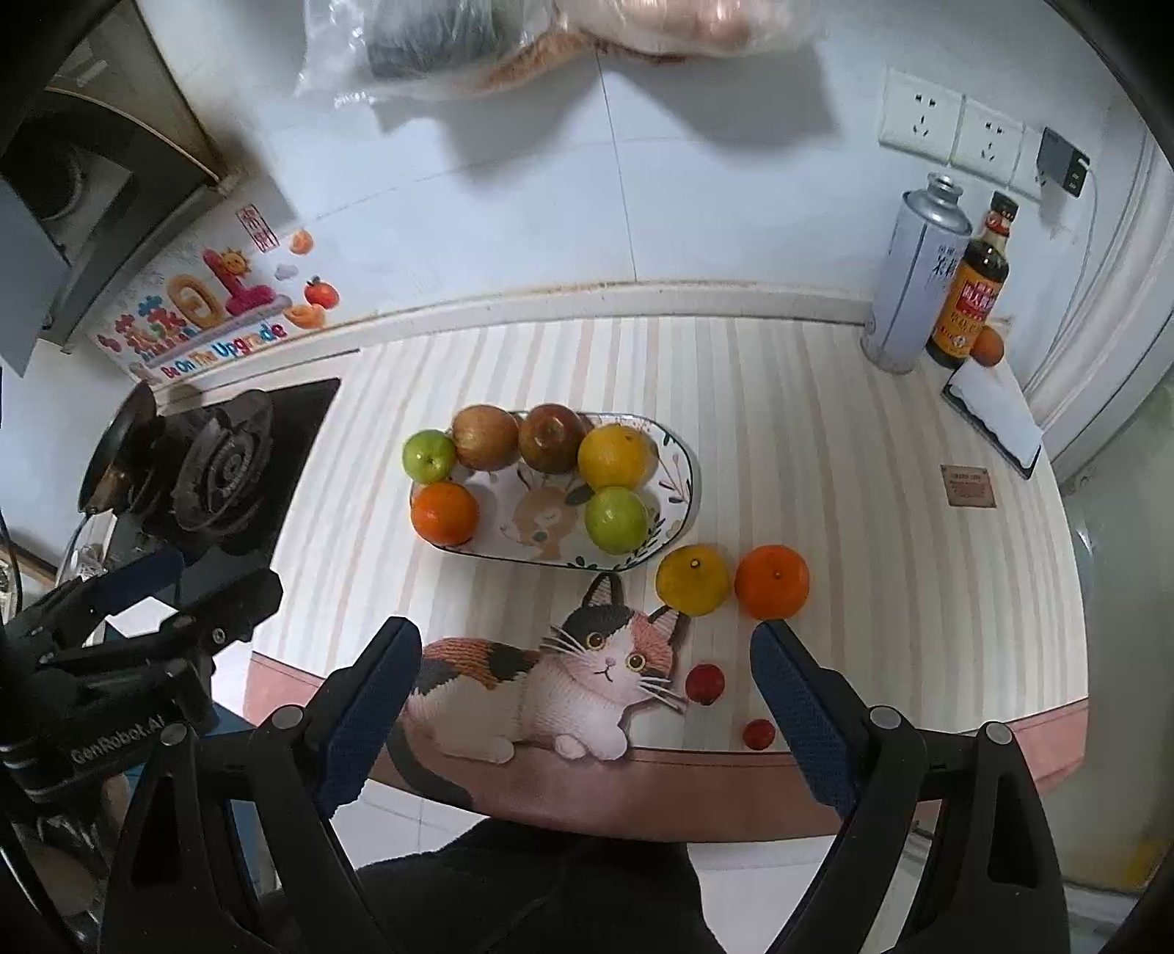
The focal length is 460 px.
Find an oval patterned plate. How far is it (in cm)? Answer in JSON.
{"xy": [682, 478], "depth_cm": 39.9}
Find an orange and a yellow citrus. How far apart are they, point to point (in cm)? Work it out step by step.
Orange: at (771, 581), depth ≈ 32.2 cm
Yellow citrus: at (692, 579), depth ≈ 32.7 cm
Difference across the image ≈ 6.3 cm
Depth difference = 32.7 - 32.2 = 0.5 cm
Straight-line distance = √(difference across the image² + depth difference²) = √(6.3² + 0.5²) = 6.3 cm
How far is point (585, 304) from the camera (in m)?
0.526
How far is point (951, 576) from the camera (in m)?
0.325
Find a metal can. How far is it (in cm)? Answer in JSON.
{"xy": [914, 279], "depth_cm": 32.0}
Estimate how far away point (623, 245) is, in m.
0.454
